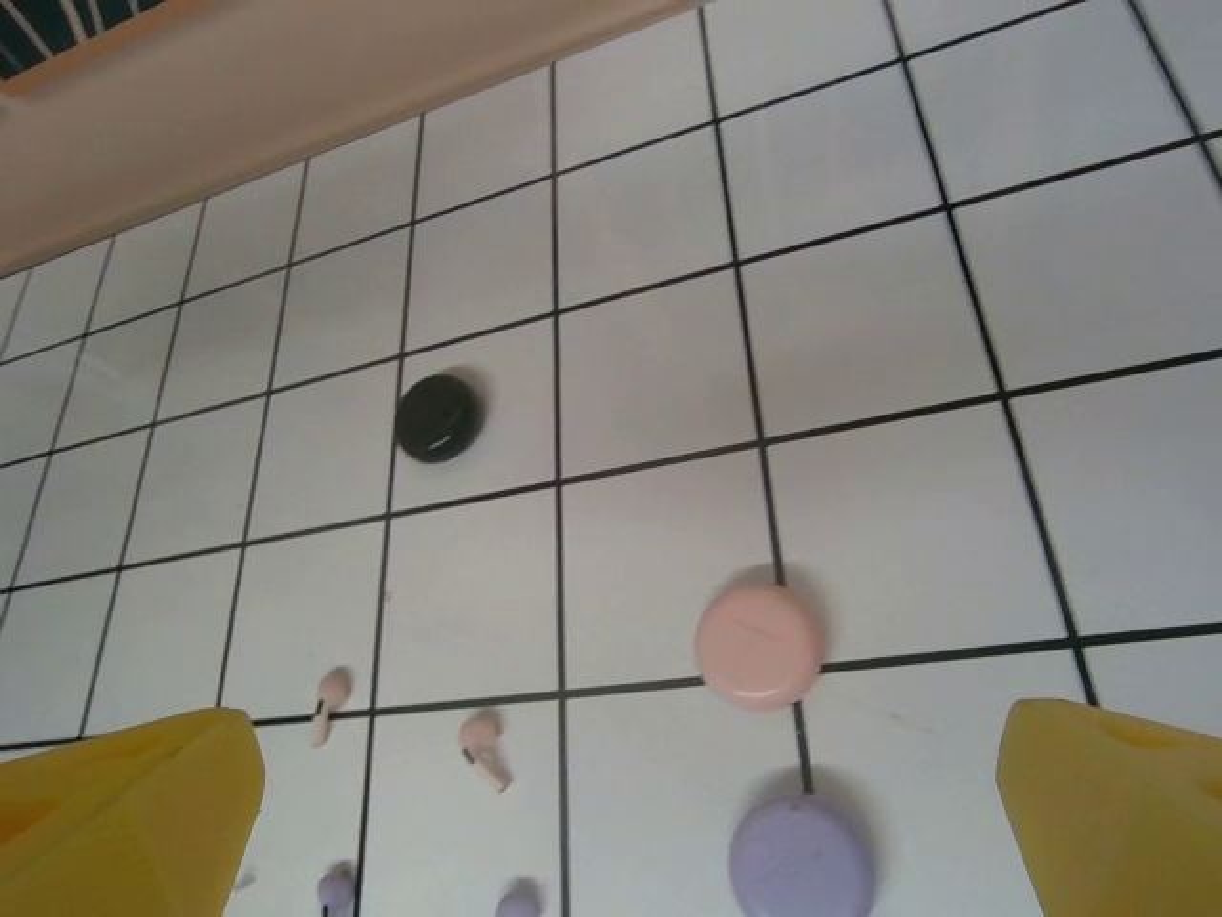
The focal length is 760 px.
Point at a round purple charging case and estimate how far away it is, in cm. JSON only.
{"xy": [799, 864], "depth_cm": 25.7}
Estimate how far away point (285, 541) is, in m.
0.420
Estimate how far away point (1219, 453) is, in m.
0.269
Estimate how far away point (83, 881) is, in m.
0.065
